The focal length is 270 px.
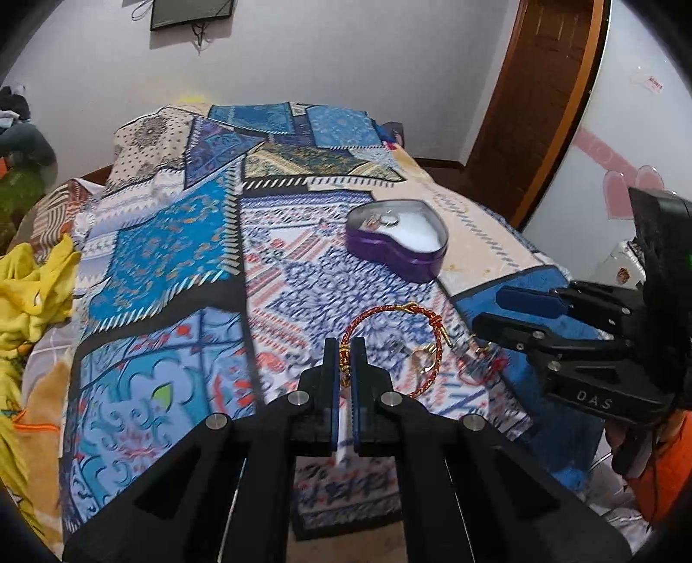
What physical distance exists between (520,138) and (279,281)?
2.037 m

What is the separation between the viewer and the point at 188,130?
424mm

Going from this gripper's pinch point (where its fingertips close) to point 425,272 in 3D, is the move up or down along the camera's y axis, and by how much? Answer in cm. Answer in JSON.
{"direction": "up", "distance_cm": 4.1}

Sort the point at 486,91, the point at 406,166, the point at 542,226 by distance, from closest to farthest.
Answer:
1. the point at 406,166
2. the point at 542,226
3. the point at 486,91

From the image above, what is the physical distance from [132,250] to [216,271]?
216 millimetres

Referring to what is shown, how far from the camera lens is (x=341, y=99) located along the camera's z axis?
4.272 ft

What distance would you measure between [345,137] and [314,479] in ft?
2.463

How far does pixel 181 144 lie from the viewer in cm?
41.1

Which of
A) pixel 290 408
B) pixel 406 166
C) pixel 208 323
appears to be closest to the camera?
pixel 290 408

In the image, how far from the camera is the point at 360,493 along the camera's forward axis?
101 mm

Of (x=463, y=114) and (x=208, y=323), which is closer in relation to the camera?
(x=208, y=323)

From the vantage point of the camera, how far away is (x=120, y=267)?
25.1 centimetres

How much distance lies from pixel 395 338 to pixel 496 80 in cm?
230.5

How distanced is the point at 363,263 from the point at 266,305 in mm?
102

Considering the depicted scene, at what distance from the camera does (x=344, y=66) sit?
3.707ft

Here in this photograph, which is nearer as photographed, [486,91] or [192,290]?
[192,290]

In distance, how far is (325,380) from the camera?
9.0 cm

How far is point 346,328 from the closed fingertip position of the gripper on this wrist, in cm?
6.2

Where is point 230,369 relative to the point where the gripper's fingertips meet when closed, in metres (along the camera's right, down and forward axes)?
(-0.065, 0.016, 0.003)

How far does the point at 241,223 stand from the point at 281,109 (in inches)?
25.57

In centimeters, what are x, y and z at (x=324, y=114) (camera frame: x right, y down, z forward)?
(-6.7, -49.1, 68.5)

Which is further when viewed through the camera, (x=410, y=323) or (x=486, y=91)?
(x=486, y=91)

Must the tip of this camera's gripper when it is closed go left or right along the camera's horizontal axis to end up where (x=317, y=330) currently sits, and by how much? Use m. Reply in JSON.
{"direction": "left", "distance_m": 0.020}

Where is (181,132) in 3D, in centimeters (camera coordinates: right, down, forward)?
(-34.4, -30.4, 41.3)

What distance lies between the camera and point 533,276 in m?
0.245

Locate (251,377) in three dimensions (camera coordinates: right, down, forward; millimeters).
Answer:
(-53, 54, 134)

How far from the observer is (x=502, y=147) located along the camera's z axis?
5.203 ft
